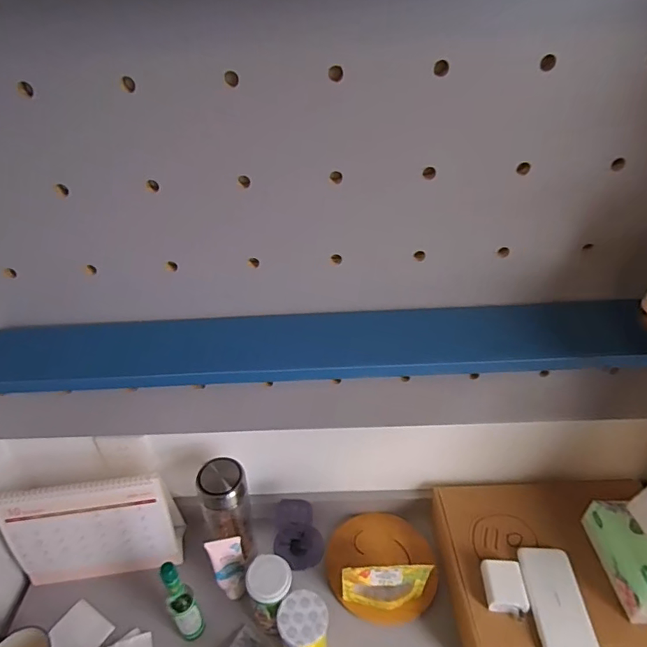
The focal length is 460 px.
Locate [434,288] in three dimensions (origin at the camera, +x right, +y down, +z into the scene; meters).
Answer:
(0.145, -0.046, 0.619)

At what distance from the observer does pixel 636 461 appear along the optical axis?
0.822 meters

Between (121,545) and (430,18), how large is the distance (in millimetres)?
887

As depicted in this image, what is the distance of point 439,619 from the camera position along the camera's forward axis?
75.8cm

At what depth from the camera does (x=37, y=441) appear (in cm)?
81.3

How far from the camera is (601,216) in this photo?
1.782 ft

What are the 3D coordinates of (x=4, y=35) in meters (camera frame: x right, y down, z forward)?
(-0.281, -0.253, 0.392)

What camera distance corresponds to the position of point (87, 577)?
821 millimetres

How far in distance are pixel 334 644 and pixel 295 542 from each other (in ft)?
0.526

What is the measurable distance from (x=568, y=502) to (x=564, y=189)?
539mm

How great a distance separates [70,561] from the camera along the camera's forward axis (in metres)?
0.790

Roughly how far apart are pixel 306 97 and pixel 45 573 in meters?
0.885

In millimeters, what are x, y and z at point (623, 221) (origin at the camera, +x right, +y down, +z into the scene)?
(341, -117, 545)

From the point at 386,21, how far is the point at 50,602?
41.19 inches

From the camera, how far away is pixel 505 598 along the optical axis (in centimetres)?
67.6

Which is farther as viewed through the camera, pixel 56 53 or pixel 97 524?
pixel 97 524

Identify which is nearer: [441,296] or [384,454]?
[441,296]

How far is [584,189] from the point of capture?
0.529 m

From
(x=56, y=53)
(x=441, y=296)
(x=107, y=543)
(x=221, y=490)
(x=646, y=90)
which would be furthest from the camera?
(x=107, y=543)

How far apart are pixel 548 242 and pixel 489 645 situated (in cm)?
55.2

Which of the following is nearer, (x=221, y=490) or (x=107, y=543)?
(x=221, y=490)

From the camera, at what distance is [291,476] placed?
2.918 ft

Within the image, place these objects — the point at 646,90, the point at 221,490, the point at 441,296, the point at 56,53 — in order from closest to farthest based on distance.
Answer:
the point at 56,53, the point at 646,90, the point at 441,296, the point at 221,490
